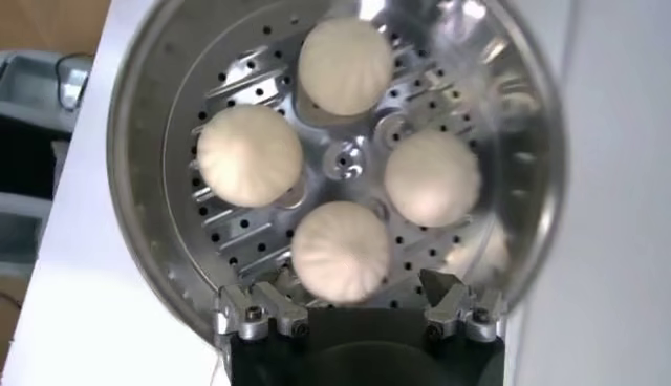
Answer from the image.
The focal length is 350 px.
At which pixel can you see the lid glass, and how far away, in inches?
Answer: I can't tell, because I don't see any lid glass.
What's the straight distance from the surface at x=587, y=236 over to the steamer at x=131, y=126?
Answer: 22.1 inches
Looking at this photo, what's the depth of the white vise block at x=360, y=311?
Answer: I can't see the white vise block here.
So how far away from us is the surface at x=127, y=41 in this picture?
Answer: 16.5 inches
